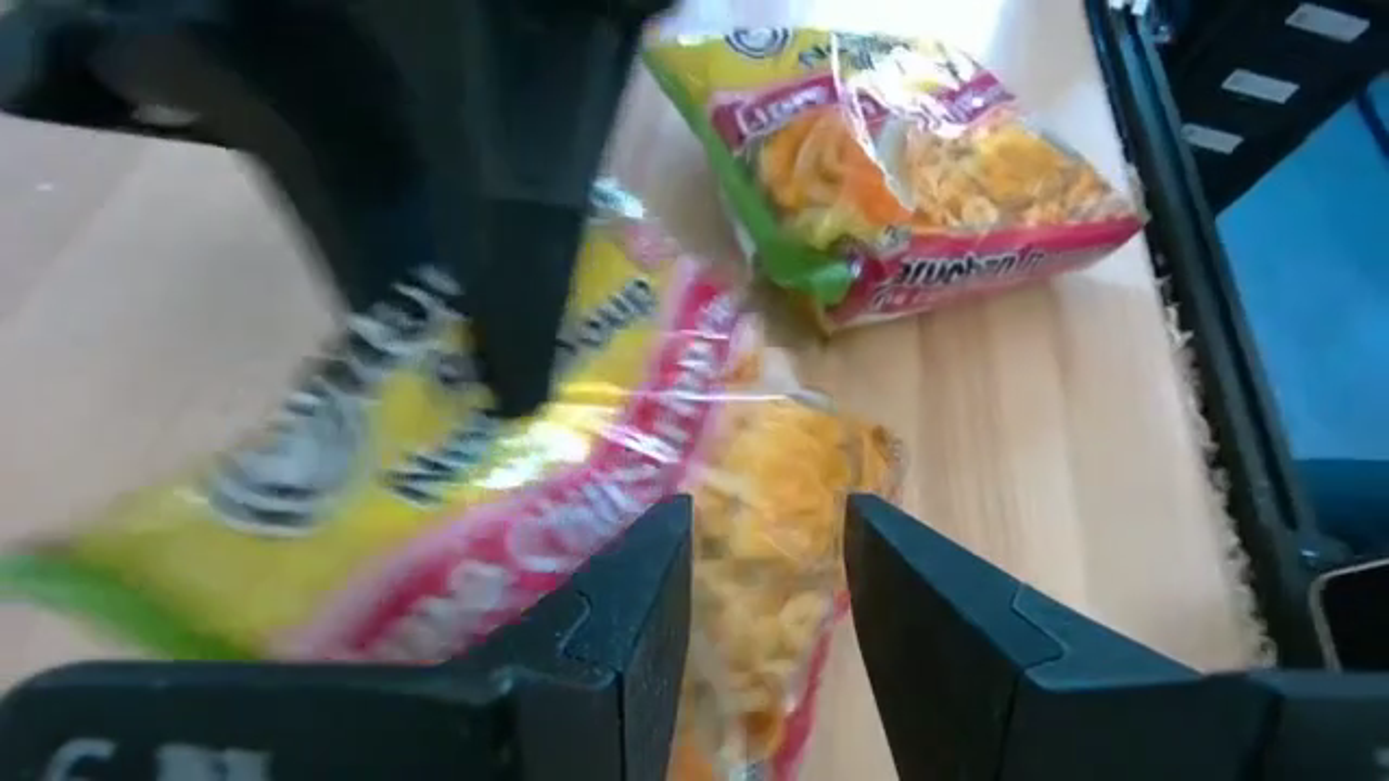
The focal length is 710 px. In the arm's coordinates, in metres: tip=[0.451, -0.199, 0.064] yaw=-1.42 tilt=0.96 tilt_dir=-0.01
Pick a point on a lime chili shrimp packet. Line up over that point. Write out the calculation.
Lime chili shrimp packet: at (374, 532)
Spot straight below the gripper: (683, 638)
Offset right in the picture ≈ -0.056 m
Offset up in the picture ≈ -0.006 m (measured parallel to the ground, though from here the point appears above the landing spot)
Picture right, in the arm's axes = (cos(yaw), sin(yaw)) = (cos(-1.42), sin(-1.42)) = (0.150, -0.989)
Picture up, in the arm's axes = (-sin(yaw), cos(yaw)) = (0.989, 0.150)
Move = offset right · picture right + offset up · picture up = -0.056 · (0.150, -0.989) + (-0.006) · (0.989, 0.150) = (-0.014, 0.054) m
Goal = tip + move = (0.451, -0.199) + (-0.014, 0.054) = (0.437, -0.145) m
Distance to move = √((-0.014)² + 0.054²) = 0.056 m
Lined up to begin with (within 0.02 m)? 0.056 ≥ 0.02, so no
